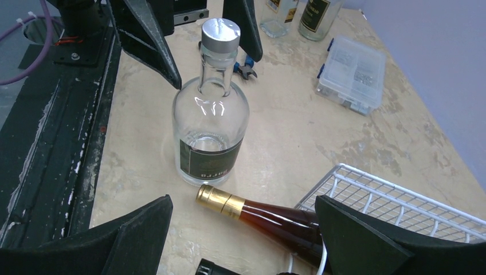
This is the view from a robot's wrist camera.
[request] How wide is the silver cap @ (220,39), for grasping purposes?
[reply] Roughly 31 millimetres.
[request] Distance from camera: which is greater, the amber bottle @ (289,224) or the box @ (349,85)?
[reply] The box.
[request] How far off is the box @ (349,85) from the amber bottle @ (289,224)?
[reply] Roughly 350 millimetres.
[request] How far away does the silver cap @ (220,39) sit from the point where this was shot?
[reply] Roughly 201 millimetres.
